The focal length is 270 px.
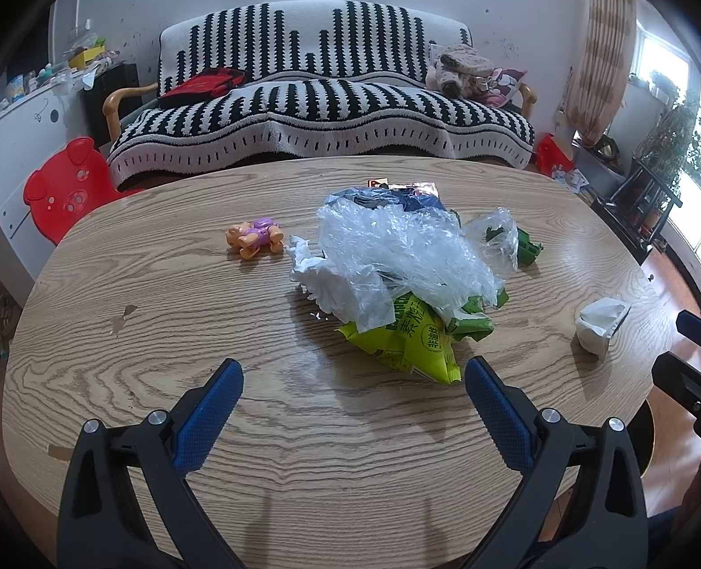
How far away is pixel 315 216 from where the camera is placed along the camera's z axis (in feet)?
1.054

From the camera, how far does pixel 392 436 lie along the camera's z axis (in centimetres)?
16.9

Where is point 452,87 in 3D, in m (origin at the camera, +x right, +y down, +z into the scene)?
(0.379, -0.735, 0.764)

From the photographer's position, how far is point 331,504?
135 mm

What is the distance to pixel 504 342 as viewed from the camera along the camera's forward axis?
0.221m

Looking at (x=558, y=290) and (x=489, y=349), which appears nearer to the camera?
(x=489, y=349)

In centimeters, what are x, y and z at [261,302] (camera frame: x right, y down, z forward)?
(-8.0, 1.6, 23.8)

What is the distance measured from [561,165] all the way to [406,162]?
6.810 ft

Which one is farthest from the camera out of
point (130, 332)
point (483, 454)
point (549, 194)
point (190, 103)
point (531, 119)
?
point (531, 119)

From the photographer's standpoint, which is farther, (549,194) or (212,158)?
(212,158)

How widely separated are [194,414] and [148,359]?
17.9 centimetres

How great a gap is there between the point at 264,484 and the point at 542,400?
23.6cm

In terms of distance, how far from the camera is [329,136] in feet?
2.398

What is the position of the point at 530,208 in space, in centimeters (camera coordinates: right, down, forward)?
(31.6, -13.3, 38.8)

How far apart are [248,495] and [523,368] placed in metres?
0.245

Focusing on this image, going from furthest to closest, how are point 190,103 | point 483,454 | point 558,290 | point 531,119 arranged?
point 531,119 > point 190,103 > point 558,290 > point 483,454

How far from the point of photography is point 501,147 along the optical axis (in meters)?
0.839

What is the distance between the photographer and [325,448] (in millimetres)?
162

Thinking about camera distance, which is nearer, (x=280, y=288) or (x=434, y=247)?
(x=434, y=247)

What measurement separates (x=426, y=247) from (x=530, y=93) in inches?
47.22

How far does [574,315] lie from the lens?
0.245 meters

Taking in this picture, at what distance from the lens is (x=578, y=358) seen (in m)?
0.207

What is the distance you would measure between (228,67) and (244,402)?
1.322 metres
